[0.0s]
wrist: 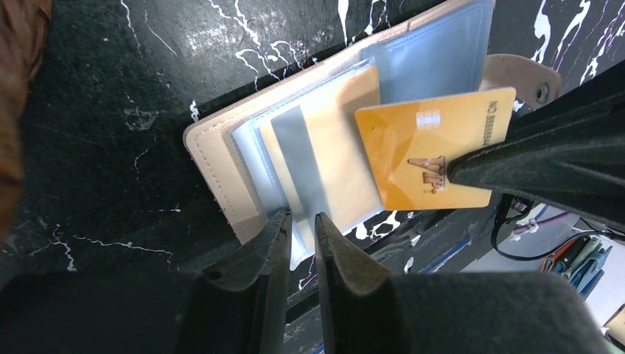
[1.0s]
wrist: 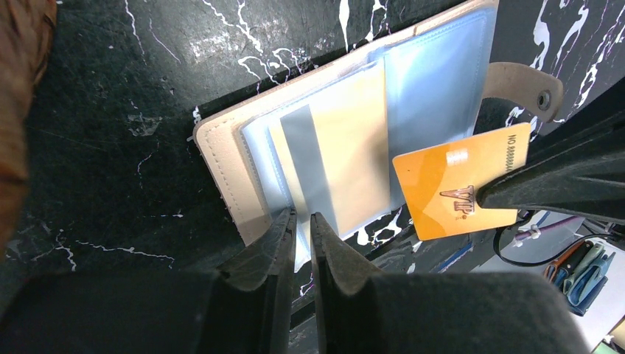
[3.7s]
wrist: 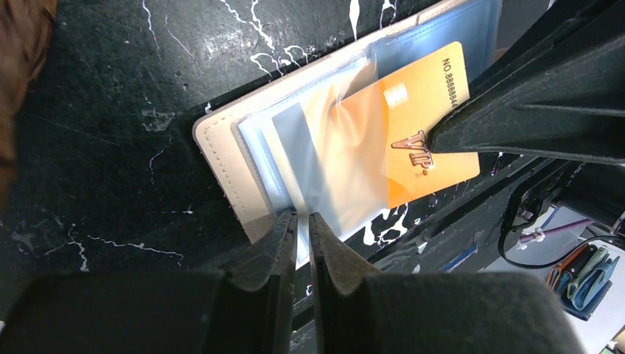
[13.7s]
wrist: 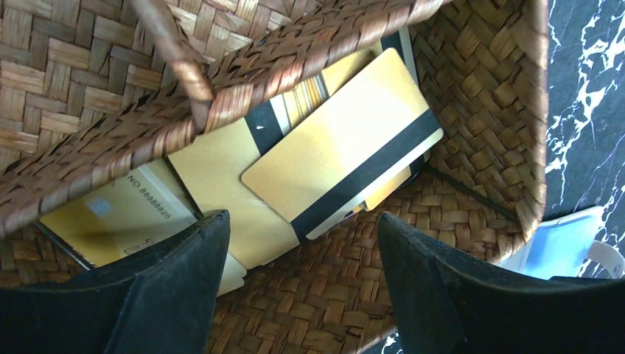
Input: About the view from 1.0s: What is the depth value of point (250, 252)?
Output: Maybe 0.095 m.
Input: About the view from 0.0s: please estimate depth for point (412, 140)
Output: Around 0.135 m.
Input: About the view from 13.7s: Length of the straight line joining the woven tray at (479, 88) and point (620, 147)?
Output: Somewhere around 0.234 m.
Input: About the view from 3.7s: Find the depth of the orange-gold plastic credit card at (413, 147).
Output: The camera is 0.152 m from the orange-gold plastic credit card at (413, 147).
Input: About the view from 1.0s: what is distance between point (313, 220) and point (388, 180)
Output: 0.058 m or so.
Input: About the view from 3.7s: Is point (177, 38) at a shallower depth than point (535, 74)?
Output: Yep.
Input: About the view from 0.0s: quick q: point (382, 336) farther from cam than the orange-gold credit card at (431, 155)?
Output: Nope.
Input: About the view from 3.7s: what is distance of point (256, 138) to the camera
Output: I'd estimate 0.119 m.
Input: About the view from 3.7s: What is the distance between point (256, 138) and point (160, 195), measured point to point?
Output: Looks like 0.041 m.
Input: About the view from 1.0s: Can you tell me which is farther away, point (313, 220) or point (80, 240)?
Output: The farther one is point (313, 220).
